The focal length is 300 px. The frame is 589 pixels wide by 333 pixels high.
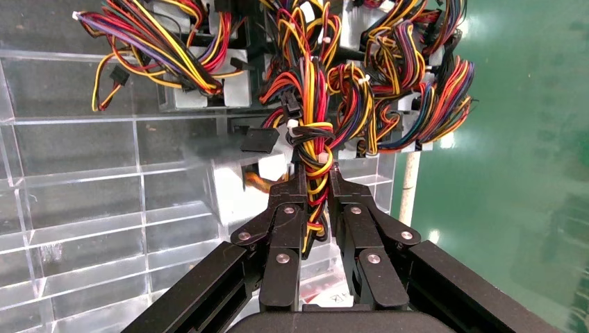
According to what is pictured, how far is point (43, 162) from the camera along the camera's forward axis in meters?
0.387

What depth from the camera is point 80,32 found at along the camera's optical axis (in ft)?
1.221

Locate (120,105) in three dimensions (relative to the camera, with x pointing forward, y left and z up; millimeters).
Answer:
(413, 241, 88)

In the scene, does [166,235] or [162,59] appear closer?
[162,59]

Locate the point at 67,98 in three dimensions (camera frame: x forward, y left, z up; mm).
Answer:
(383, 292, 91)

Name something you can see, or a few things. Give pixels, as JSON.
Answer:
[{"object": "power supply", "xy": [239, 183]}, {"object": "clear tray dividers", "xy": [83, 180]}]

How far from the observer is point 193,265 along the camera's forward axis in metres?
0.528

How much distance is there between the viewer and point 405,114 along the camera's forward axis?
0.515m

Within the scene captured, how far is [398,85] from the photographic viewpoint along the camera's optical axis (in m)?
0.375

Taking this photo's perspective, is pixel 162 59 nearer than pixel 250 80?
Yes

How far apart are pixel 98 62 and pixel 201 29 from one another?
177mm

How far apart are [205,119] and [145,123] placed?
3.37 inches

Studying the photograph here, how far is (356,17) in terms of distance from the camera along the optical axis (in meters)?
0.409

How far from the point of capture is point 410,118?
0.512 m

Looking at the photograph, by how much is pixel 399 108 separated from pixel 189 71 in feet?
1.099

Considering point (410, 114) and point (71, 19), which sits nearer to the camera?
point (71, 19)

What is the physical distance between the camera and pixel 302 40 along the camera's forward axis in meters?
0.296

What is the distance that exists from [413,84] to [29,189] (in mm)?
512
